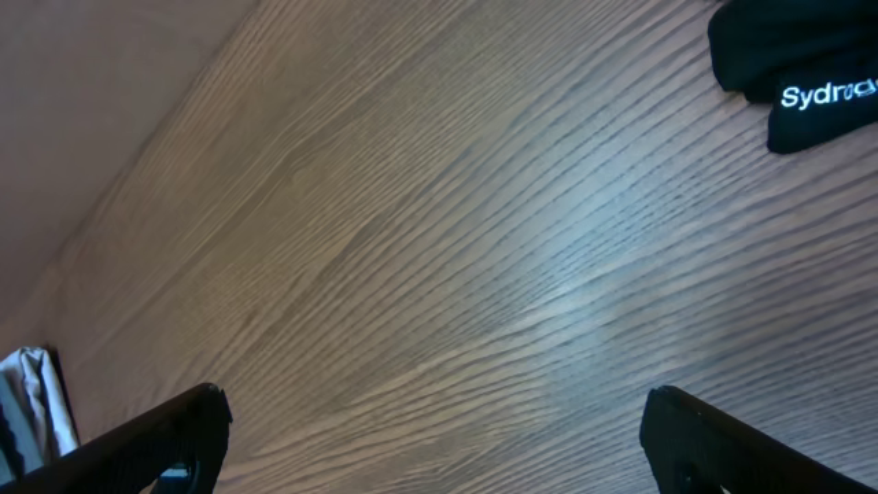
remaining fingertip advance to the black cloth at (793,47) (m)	0.15
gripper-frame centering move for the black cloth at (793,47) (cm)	17 to the right and 7 up
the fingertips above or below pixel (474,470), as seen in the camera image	above
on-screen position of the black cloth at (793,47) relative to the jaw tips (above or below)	above
